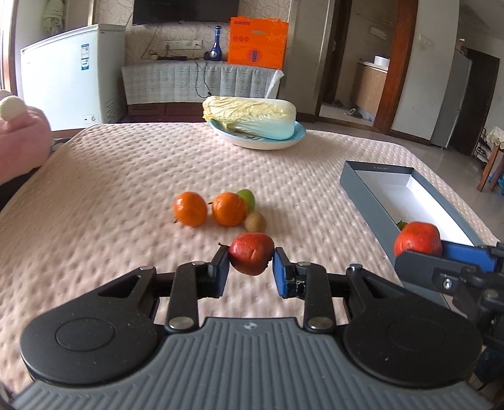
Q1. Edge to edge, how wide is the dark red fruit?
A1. 2.7 cm

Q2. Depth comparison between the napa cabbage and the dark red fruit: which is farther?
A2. the napa cabbage

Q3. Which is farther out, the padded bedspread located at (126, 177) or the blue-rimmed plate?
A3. the blue-rimmed plate

